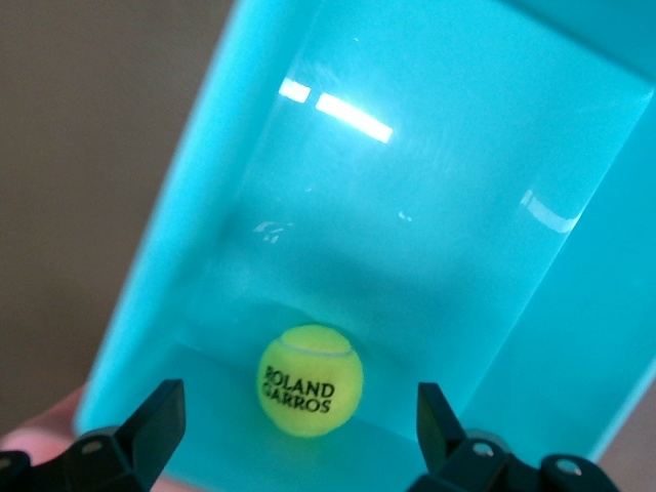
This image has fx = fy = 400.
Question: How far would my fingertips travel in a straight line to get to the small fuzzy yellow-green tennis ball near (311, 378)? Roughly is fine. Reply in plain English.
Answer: The distance from the fingertips to the small fuzzy yellow-green tennis ball near (311, 378) is 7 centimetres.

